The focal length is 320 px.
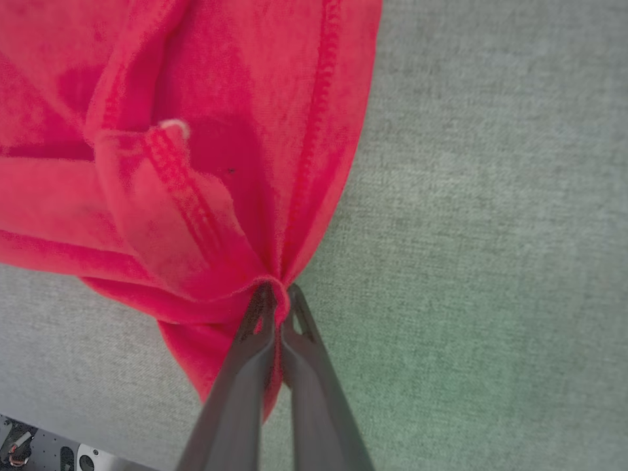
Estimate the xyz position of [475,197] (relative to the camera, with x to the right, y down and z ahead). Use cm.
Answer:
(4.5, -1.1, 9.5)

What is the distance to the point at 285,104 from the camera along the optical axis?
3.43 inches

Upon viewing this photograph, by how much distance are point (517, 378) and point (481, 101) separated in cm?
8.1

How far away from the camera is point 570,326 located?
0.098 metres

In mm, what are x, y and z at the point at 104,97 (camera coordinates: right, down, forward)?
(-58, -39, 82)

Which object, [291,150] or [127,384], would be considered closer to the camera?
[291,150]

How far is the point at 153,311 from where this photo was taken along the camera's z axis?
100 mm

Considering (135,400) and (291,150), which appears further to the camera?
(135,400)

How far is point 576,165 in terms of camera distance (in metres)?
0.092

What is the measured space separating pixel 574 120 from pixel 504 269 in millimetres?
43

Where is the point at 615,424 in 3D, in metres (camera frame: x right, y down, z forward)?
(0.088, 0.055, 0.100)

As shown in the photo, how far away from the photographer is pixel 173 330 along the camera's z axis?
0.339 feet

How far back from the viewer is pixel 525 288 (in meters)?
0.097

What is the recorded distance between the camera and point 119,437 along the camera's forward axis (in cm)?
12.9

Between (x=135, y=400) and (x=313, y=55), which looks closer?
(x=313, y=55)

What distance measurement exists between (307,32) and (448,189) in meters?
0.058

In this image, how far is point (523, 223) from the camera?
0.311 feet

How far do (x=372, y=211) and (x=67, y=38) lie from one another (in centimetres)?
10.7

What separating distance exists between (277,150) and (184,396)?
98 millimetres

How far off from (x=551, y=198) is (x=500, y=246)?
18mm

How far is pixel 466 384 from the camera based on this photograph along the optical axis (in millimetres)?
104
